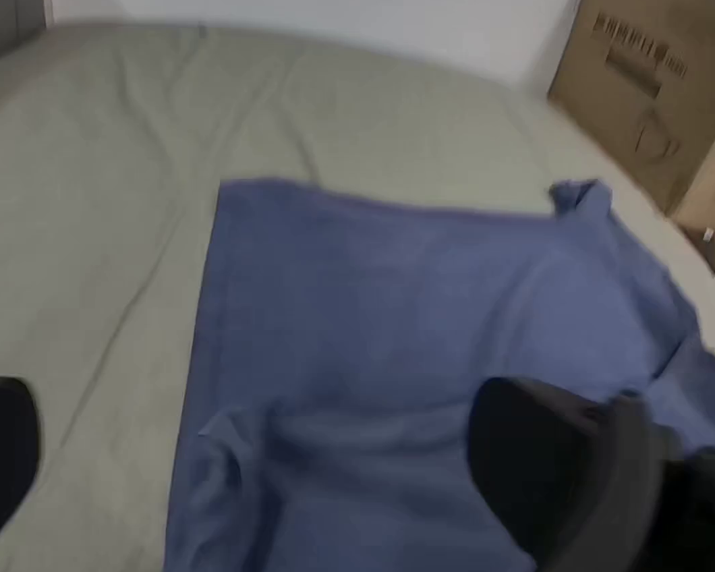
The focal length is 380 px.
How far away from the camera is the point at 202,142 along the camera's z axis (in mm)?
392

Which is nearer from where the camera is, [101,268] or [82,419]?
[82,419]

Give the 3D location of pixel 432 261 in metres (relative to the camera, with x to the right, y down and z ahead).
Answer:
(0.072, -0.022, 0.372)

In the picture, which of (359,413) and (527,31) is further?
(527,31)

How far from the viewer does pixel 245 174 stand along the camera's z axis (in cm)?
37.5

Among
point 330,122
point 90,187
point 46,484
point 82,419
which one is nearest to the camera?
point 46,484

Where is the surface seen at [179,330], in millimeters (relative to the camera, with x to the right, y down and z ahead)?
(-121, 35, 249)

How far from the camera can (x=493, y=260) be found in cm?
40.2

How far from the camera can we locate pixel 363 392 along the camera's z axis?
0.267 m

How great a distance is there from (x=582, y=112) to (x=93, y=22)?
1.365m

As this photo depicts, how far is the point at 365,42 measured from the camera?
0.863 metres

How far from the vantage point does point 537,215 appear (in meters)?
0.494

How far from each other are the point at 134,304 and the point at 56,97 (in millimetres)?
407

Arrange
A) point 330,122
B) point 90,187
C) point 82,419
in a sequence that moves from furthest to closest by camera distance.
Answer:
point 330,122
point 90,187
point 82,419

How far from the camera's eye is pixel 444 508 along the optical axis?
0.750 ft

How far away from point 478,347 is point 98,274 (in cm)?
31.3

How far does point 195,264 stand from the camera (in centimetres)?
28.6

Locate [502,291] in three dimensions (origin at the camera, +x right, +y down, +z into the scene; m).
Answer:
(0.146, 0.010, 0.376)

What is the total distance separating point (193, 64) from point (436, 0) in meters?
0.665

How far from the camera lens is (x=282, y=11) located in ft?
2.503

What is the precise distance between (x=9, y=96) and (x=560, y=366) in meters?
0.783

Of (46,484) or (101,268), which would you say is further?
(101,268)

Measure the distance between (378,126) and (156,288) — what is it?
1.325ft
